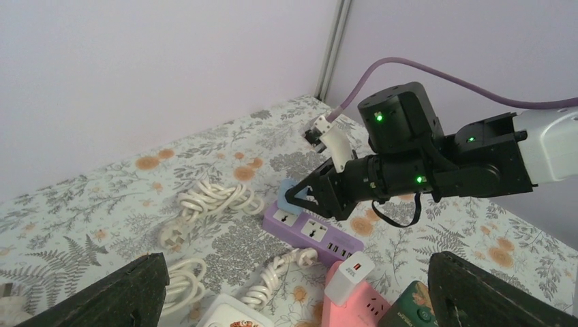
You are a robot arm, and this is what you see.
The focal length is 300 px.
Question: If the image is revealed gradually from the bottom up, which of the light blue plug or the white charger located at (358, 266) appears last?
Answer: the light blue plug

Question: If the camera were rotated 180 degrees about its viewing axis, would the white charger appear to the left of the gripper?
Answer: yes

Question: Should a hand pushing the white charger toward the gripper rest on its left side, camera's view?
Answer: no

